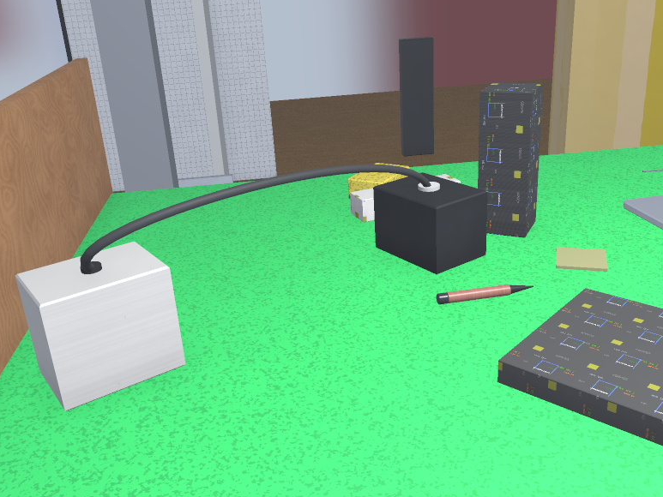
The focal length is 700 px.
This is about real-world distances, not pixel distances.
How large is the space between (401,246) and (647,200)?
1.359ft

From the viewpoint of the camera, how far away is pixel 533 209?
103.7 cm

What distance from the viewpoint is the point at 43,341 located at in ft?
2.192

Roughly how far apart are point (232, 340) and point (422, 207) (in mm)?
296

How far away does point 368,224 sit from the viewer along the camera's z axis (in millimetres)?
1091

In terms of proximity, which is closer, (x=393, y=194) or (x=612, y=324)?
(x=612, y=324)

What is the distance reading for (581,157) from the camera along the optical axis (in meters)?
1.354

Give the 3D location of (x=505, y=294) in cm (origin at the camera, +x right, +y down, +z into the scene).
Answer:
(20.8, 5.5, 83.9)

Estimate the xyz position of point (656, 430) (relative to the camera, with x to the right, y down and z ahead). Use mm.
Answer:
(268, 150, 581)

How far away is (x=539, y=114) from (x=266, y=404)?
57.9 cm

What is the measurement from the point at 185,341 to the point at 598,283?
1.638 feet

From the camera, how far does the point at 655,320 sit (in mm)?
719

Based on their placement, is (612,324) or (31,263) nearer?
(612,324)

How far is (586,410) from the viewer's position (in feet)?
2.039

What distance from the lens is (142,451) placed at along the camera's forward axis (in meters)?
0.616

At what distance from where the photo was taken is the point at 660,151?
1.359 meters
